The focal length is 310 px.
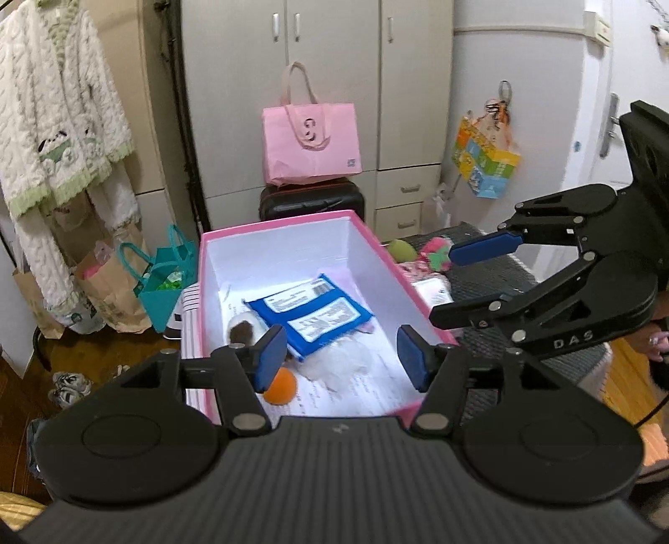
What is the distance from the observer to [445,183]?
1390 mm

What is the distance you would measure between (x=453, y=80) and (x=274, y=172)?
890 millimetres

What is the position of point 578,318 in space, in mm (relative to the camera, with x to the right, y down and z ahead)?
(114, 28, 114)

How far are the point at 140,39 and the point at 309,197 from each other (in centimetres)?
88.8

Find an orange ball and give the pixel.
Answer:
[282,384]

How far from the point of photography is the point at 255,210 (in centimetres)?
118.3

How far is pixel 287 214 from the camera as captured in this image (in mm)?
1000

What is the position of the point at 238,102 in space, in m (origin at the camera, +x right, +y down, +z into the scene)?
(-0.338, -0.531, 0.928)

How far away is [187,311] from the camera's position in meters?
0.422

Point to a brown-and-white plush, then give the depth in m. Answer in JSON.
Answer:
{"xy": [243, 330], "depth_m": 0.263}

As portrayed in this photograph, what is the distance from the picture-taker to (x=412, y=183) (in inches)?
53.99

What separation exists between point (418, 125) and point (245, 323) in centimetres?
120.6

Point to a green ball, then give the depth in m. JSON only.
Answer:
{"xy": [401, 250], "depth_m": 0.492}

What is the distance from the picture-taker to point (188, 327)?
0.398 m

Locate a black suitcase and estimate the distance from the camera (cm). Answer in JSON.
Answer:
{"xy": [311, 202], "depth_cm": 101.3}

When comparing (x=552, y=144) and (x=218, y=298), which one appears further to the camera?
(x=552, y=144)

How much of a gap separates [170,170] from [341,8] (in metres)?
0.920

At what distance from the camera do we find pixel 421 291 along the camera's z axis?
409 millimetres

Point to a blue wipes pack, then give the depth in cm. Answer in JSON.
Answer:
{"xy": [311, 318], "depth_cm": 31.8}

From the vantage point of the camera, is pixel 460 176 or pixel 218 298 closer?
pixel 218 298

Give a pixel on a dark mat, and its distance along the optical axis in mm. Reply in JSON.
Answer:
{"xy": [493, 276], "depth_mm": 483}

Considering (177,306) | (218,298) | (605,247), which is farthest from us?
(177,306)

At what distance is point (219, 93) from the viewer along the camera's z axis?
88.7 centimetres
